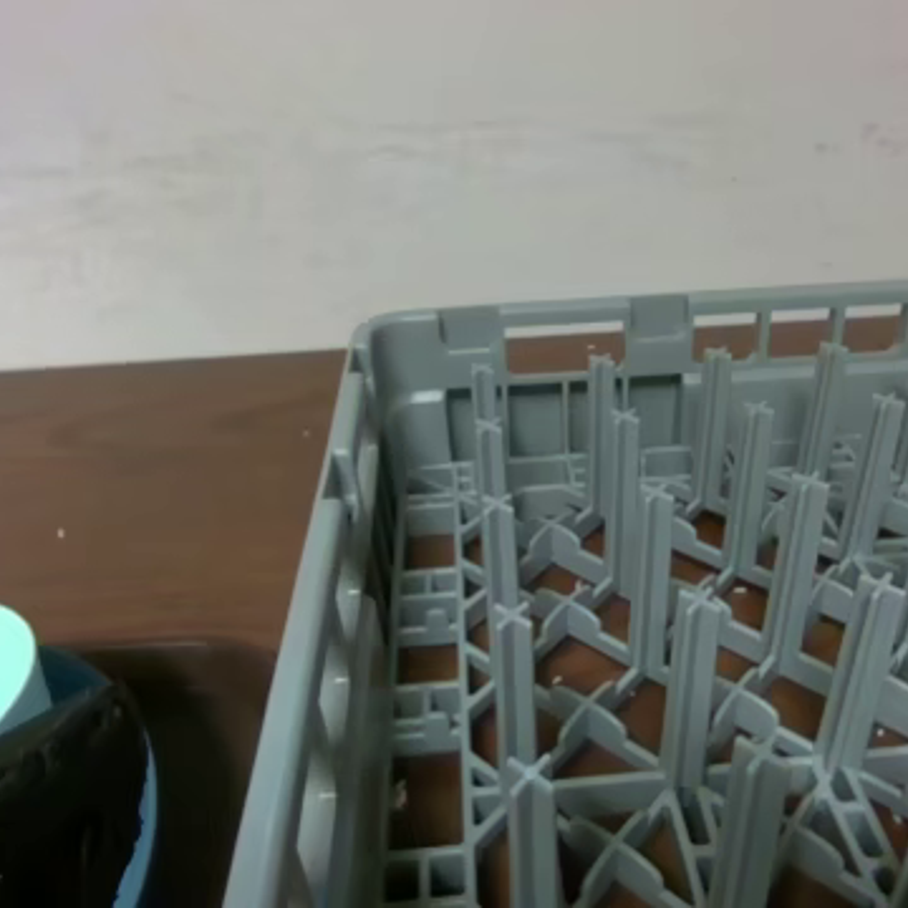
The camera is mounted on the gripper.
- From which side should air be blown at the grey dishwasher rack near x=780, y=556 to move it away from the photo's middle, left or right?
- left
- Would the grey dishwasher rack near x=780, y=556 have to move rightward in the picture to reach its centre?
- no
